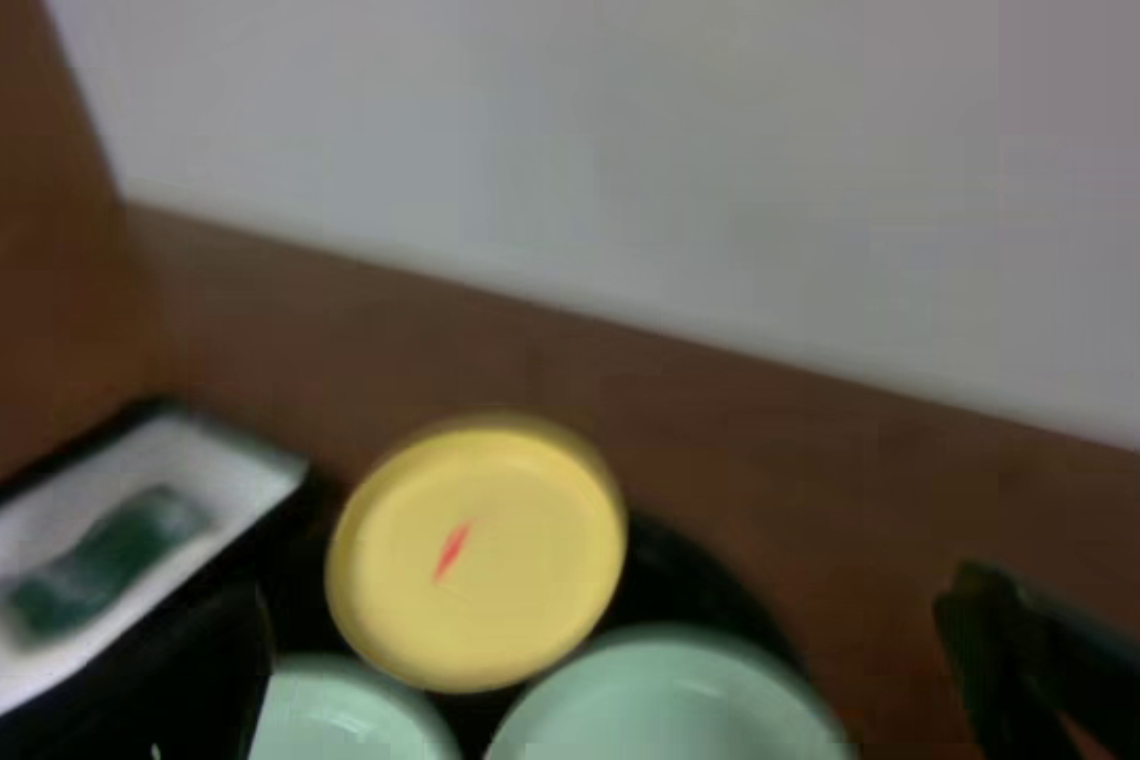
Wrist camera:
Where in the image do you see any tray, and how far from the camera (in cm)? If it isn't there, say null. (689, 571), 45.2 cm
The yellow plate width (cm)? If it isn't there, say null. about 19.5 cm
